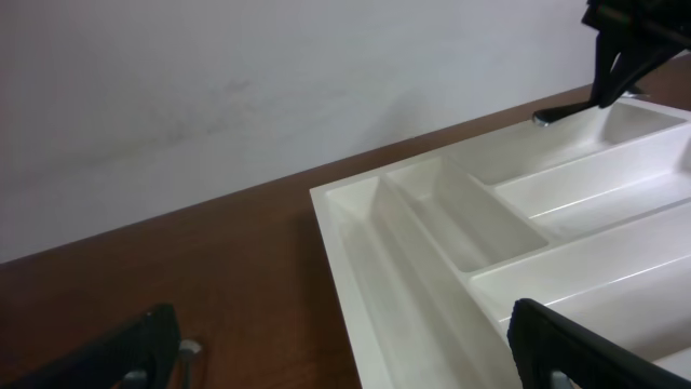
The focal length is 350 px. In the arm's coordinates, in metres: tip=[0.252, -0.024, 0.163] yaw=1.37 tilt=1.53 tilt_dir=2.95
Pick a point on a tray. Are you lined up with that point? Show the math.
Tray: at (594, 192)
Going straight down, the gripper lands: below the image
Offset right in the image ≈ 0.237 m
Offset up in the image ≈ 0.268 m
Image right, in the arm's axes = (cos(yaw), sin(yaw)) = (cos(1.37), sin(1.37)) = (0.199, 0.980)
Image up, in the arm's axes = (-sin(yaw), cos(yaw)) = (-0.980, 0.199)
Move = offset right × image right + offset up × image up = 0.237 × (0.199, 0.980) + 0.268 × (-0.980, 0.199) = (-0.215, 0.286) m
New position = tip + move = (0.252, -0.024) + (-0.215, 0.286) = (0.037, 0.262) m
Length of the move = √((-0.215)² + 0.286²) = 0.358 m
Lined up (within 0.02 m)? 0.358 ≥ 0.02, so no
